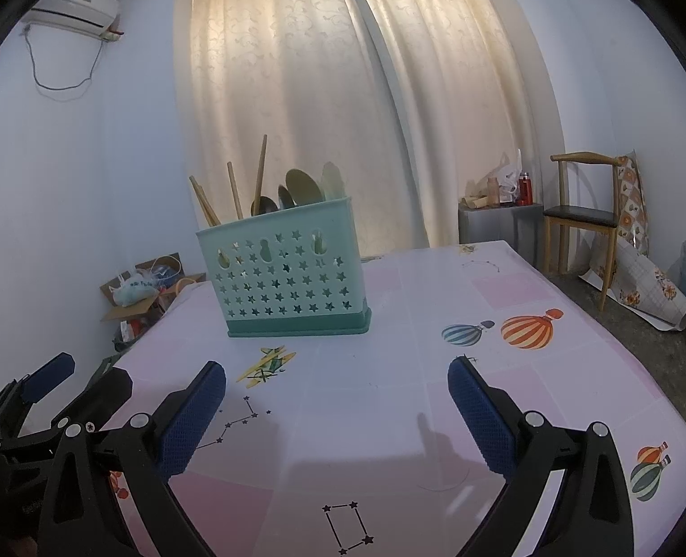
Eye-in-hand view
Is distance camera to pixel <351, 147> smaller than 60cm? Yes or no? no
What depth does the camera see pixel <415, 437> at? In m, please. 0.169m
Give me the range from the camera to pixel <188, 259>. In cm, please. 141.3cm
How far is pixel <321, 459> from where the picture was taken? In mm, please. 165mm
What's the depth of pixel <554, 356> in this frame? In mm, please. 199mm
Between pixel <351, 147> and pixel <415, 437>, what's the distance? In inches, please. 59.2in
